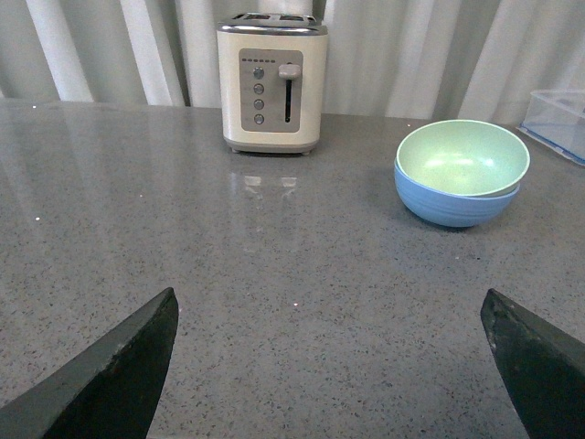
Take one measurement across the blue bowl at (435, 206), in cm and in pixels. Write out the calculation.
Real size: about 10.9 cm
Opposite edges: (397, 189), (503, 210)
Size in the image = sqrt((503 - 397)^2 + (210 - 189)^2) = 108 px
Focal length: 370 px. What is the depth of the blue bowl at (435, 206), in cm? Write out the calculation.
Depth = focal length * real size / size in the image = 370 * 10.9 / 108 = 37.3 cm
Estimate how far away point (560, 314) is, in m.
0.303
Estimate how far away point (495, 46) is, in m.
0.684
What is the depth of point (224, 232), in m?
0.386
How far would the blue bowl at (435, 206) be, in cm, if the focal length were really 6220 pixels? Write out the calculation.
Depth = focal length * real size / size in the image = 6220 * 10.9 / 108 = 627.8 cm
